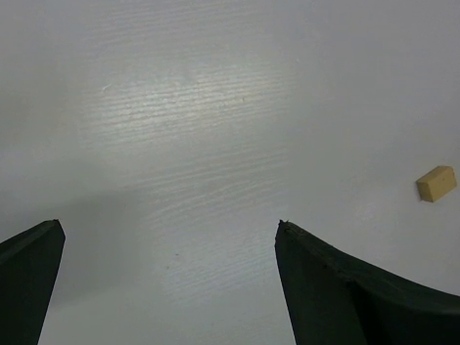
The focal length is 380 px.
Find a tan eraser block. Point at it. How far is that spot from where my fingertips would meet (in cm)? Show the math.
Where the fingertips would meet: pixel (165, 230), depth: about 14.9 cm
Tan eraser block: pixel (438, 182), depth: about 35.1 cm
Forward = object depth - fingertip depth = 35.1 - 14.9 = 20.2 cm
Right of the fingertips: about 24.3 cm
Down from the fingertips: about -1.9 cm
Straight-line distance = sqrt(forward^2 + right^2 + down^2) = sqrt(20.2^2 + 24.3^2 + (-1.9)^2) = 31.7 cm
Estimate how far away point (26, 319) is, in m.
0.117
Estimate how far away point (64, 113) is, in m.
0.247
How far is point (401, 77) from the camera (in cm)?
33.4
